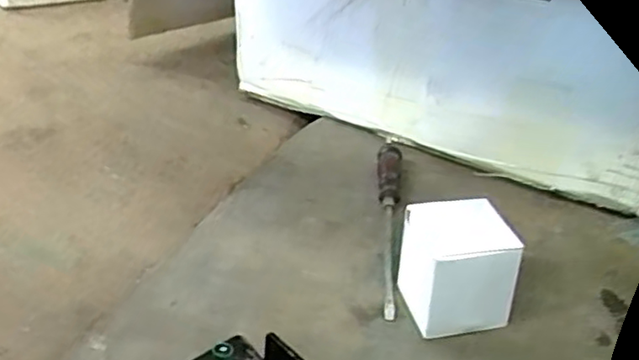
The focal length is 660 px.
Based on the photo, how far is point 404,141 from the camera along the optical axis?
757 millimetres

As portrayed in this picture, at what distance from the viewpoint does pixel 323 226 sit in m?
0.61

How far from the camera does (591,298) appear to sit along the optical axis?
1.754 ft

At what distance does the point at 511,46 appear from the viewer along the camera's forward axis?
66.1 centimetres

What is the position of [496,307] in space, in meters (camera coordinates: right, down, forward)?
(0.130, 0.094, 0.483)

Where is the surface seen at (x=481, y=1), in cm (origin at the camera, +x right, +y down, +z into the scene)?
(16.0, -17.7, 64.9)

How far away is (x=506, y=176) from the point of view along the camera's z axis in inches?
27.17

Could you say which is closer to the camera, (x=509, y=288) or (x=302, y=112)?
(x=509, y=288)

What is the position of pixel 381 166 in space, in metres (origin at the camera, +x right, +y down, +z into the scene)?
(0.066, -0.015, 0.698)

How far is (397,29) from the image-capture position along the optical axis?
72.8 centimetres

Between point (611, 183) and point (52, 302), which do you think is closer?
point (52, 302)

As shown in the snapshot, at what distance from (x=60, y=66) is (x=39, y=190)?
424mm

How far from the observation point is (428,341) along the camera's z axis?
49.1 cm

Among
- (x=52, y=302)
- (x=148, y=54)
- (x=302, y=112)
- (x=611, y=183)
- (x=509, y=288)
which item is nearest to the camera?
(x=509, y=288)

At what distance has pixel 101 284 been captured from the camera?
57.2 centimetres

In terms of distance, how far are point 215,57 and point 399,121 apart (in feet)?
1.48

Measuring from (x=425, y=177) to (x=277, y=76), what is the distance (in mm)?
277

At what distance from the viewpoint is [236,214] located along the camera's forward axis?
63.2 cm

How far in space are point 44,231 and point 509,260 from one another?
43.9 cm

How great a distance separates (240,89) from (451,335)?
55.4cm

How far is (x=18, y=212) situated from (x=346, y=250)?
1.129 feet

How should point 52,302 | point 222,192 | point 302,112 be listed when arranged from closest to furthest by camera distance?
point 52,302, point 222,192, point 302,112
